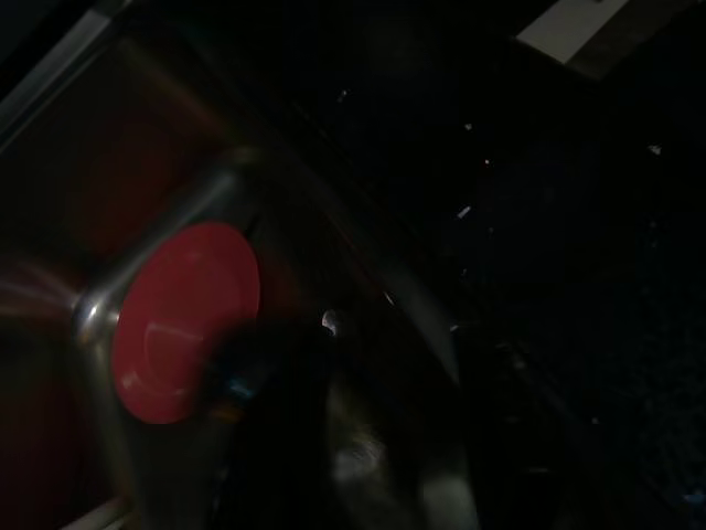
Find the distance between the pink plate located at <181, 321> and the spot at <188, 269>. Answer in a sentence.
My estimate is 54 mm.
What is the depth value of the pink plate located at <181, 321>? Tell me briefly.
Around 432 mm.
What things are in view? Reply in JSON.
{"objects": ["pinkish-red plate", "metal sink", "dark speckled countertop"]}
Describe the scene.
A dim view looks down on a metal sink beside a dark, speckled countertop. A round pinkish-red plate leans in the sink, and dark, blurry shapes cover part of the lower area.
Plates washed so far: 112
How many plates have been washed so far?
112 plates
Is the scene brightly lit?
No, the scene is very dark.
